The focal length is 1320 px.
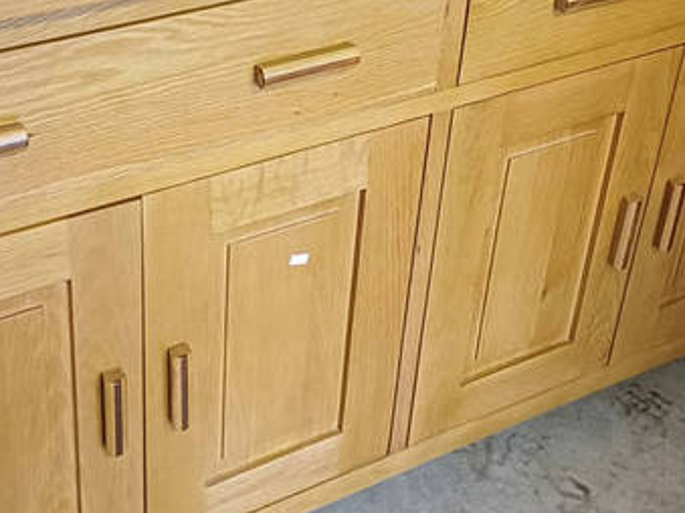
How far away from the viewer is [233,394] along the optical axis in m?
1.39

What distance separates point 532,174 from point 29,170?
604 mm

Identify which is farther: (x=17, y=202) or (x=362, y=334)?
(x=362, y=334)

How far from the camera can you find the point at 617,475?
176 centimetres

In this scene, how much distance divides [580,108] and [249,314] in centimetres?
42

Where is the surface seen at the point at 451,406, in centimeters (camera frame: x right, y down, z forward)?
(13, 18, 162)

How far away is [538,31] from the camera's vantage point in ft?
4.36

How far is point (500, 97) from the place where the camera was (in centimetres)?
136

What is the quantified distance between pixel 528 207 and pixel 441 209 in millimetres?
135

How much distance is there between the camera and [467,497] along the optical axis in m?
1.71

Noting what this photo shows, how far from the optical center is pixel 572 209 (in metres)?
1.54

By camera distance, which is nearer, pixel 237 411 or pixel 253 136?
pixel 253 136

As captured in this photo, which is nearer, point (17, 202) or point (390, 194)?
point (17, 202)

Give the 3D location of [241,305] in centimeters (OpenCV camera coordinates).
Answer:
(-10, 5, 132)

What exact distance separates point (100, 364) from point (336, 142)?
31cm

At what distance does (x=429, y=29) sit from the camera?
4.09 ft

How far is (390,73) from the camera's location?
125 cm

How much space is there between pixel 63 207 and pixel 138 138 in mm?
87

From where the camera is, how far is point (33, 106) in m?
1.05

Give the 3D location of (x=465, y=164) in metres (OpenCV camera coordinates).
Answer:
(0.13, -0.10, 1.38)

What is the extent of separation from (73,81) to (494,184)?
538 millimetres
